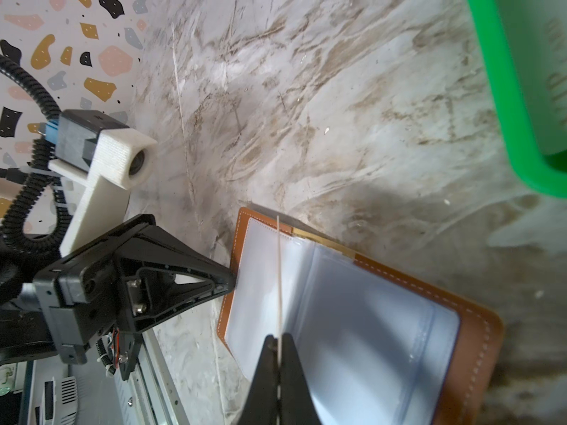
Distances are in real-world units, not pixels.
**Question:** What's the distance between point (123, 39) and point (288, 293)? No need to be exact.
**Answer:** 63 cm.

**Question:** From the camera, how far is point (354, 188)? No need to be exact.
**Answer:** 13 cm.

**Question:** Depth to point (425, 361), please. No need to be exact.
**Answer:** 10 cm.

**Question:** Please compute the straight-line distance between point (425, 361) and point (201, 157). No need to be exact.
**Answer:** 24 cm.

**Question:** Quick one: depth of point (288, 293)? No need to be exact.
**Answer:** 15 cm.

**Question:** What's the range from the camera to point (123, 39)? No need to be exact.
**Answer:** 50 cm.

